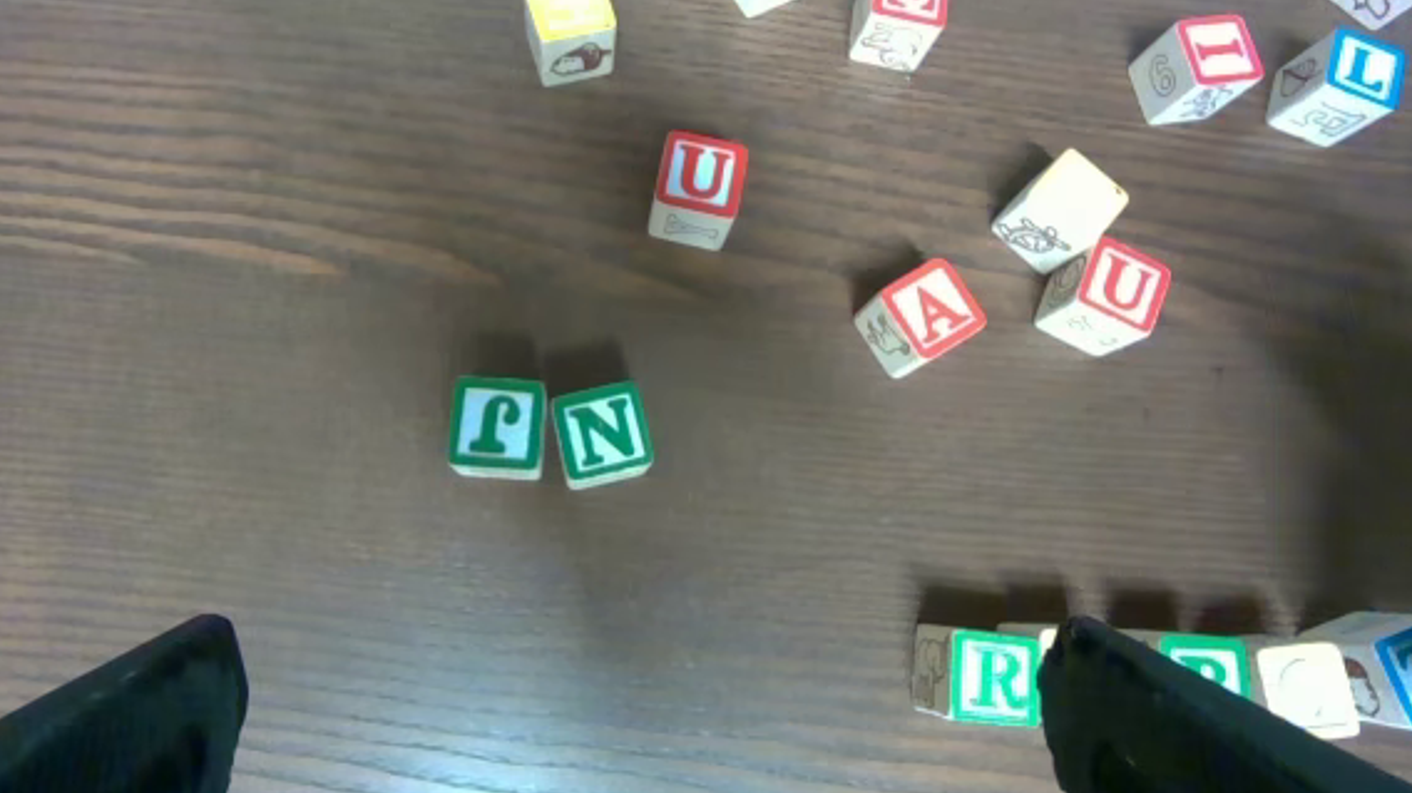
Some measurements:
To move the view from the red-lettered cube located at (918, 319) over to the green-lettered cube located at (498, 403), should the camera pan left or right? Answer: Left
Which direction, as seen by the camera, would carry the green-lettered cube located at (498, 403) away from the red-lettered cube located at (918, 319) rather than toward it: left or right? Answer: Left
